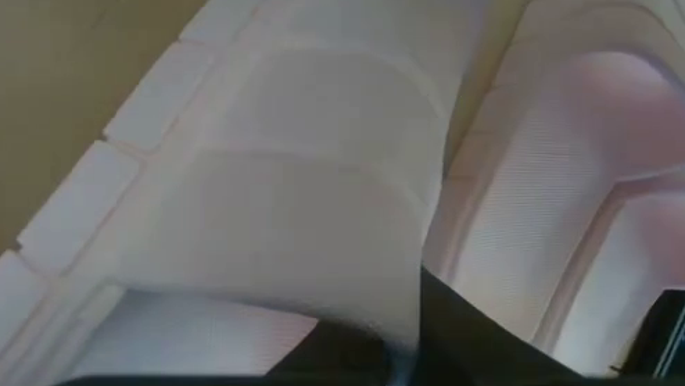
Which is closest to the camera between point [32, 20] and point [684, 310]? Point [32, 20].
how much further is point [146, 329] than point [359, 354] from the cam
Measure in inches. 2.7 inches.
Distance from camera: which is greater, point [526, 157] or point [441, 296]? Point [526, 157].
Estimate how far point [498, 236] lies from point [359, 354] in the physical scene. Measure in inches. 6.0 inches.
How far off is point [498, 236] from whoever took this picture? Measure in inches. 7.8 inches.
Can you estimate how far point [526, 157] is from point [441, 296]? Measure in inches. 5.0 inches.
